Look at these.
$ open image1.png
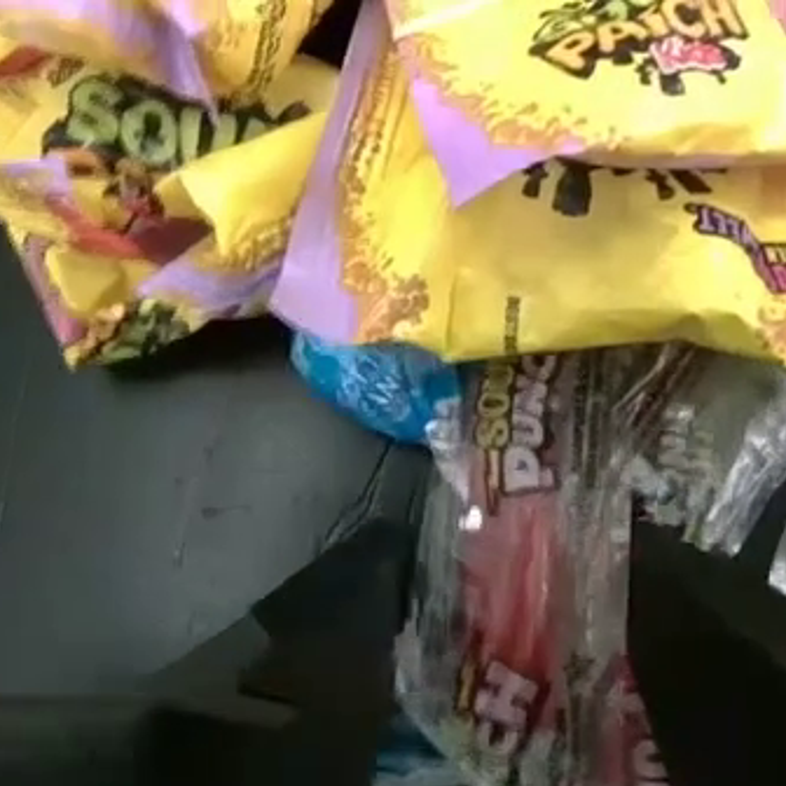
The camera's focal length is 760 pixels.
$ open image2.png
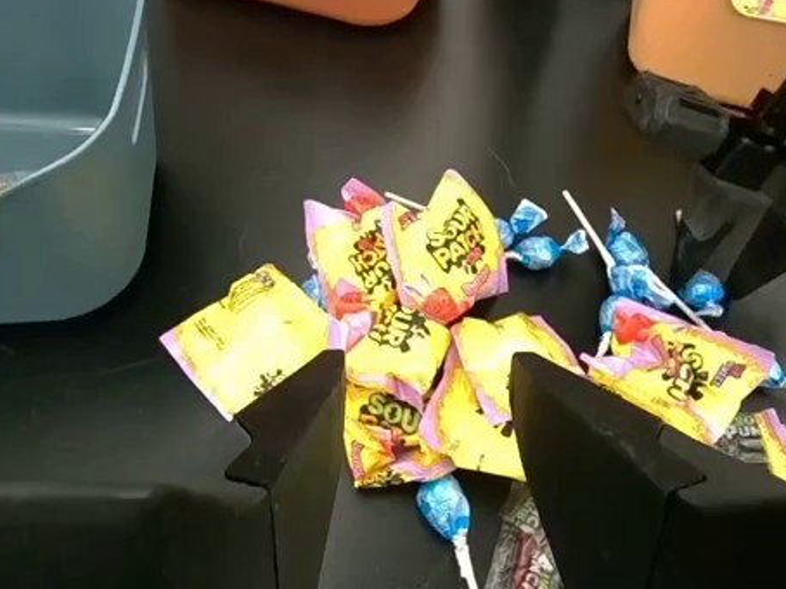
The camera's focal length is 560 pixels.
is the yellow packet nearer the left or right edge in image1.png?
right
